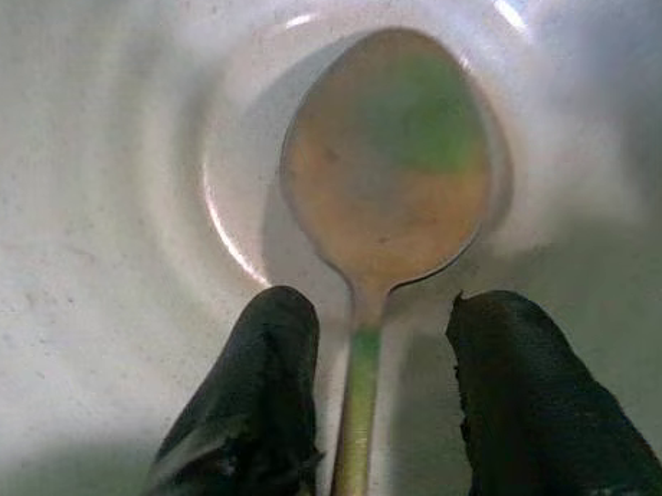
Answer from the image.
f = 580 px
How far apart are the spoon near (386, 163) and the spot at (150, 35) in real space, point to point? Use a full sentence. A straight line from the spoon near (386, 163) to the spot at (150, 35) would be 5.5 cm long.
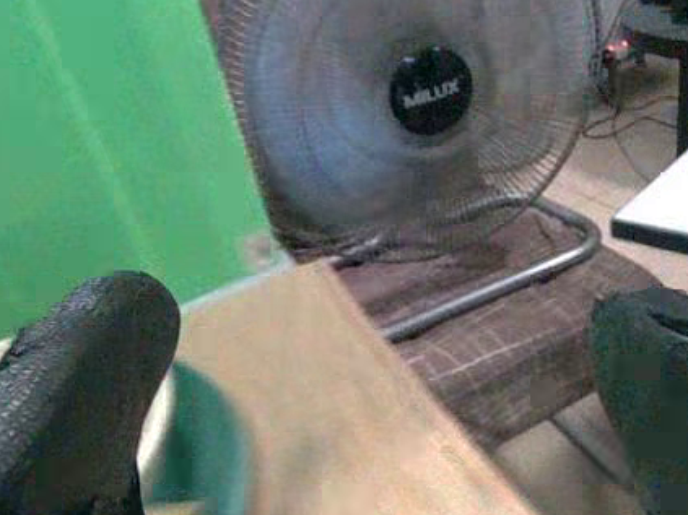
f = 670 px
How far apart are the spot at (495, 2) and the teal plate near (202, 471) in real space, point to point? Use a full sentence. A straight line from the spot at (495, 2) to the teal plate near (202, 471) would be 58.0 cm long.
